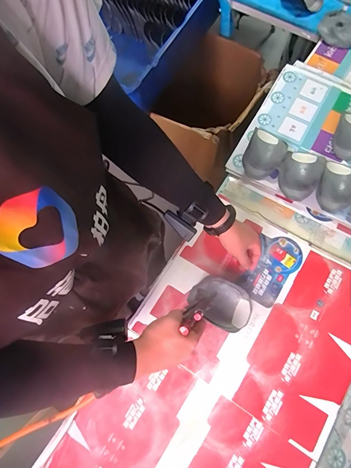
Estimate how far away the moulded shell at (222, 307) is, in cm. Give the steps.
Edge pixels: (188, 294), (251, 312)
Physical size ≈ 14.7 cm
Apparent size = √((251 - 188)² + (312 - 294)²) = 66 px
Focal length ≈ 300 px
Distance from the camera = focal length × physical size / apparent size = 300 × 14.7 / 66 = 66.8 cm
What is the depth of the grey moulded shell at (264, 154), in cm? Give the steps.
Edge pixels: (273, 135), (252, 178)
Physical size ≈ 12.7 cm
Apparent size = √((273 - 252)² + (178 - 135)²) = 48 px
Distance from the camera = focal length × physical size / apparent size = 300 × 12.7 / 48 = 79.4 cm
